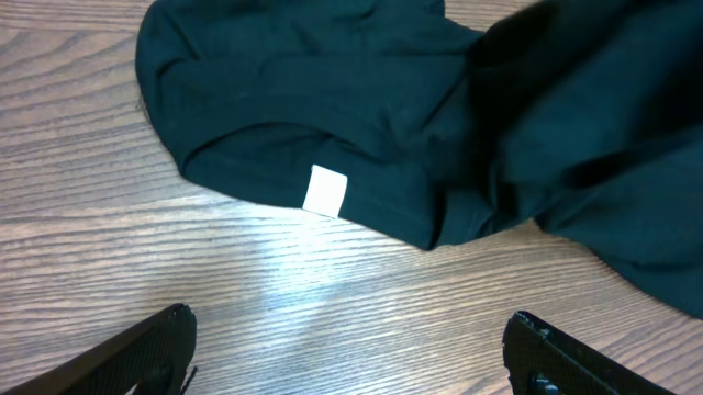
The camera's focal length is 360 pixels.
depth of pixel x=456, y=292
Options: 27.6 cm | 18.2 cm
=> 27.6 cm
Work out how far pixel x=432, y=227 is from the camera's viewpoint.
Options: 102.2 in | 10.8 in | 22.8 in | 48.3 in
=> 10.8 in
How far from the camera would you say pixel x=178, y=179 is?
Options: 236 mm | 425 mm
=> 236 mm
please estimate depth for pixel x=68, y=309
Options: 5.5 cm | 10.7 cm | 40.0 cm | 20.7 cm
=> 20.7 cm
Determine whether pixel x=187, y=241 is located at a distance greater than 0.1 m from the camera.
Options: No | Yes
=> Yes
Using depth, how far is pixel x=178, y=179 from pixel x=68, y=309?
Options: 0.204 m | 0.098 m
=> 0.098 m
